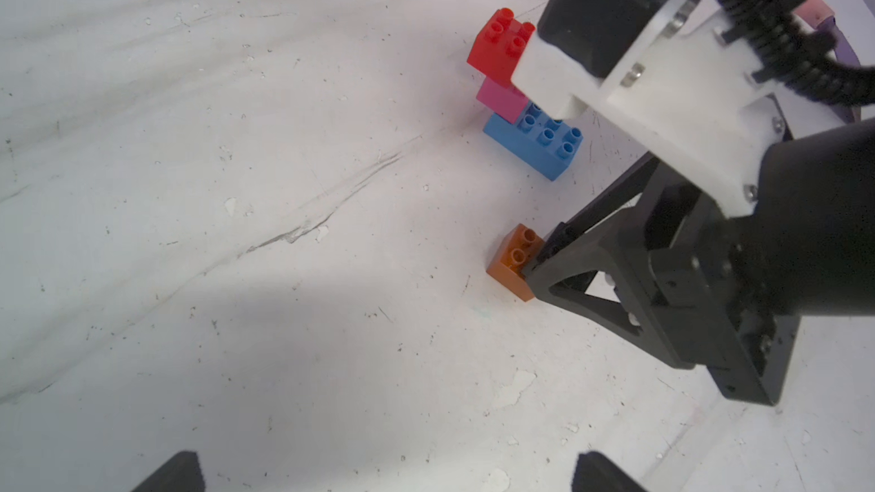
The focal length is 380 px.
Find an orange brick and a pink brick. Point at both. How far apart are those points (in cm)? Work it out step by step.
Orange brick: at (523, 244), depth ≈ 23.3 cm
Pink brick: at (501, 98), depth ≈ 25.3 cm
Gap in the image plane ≈ 9.2 cm
Depth gap = 25.3 − 23.3 = 2.0 cm
Distance = √(gap in the image plane² + depth gap²) = √(9.2² + 2.0²) = 9.4 cm
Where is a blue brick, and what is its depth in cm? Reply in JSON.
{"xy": [538, 138], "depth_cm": 26.3}
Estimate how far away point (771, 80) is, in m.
0.113
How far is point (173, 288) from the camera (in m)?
0.203
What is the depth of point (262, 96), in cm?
25.4
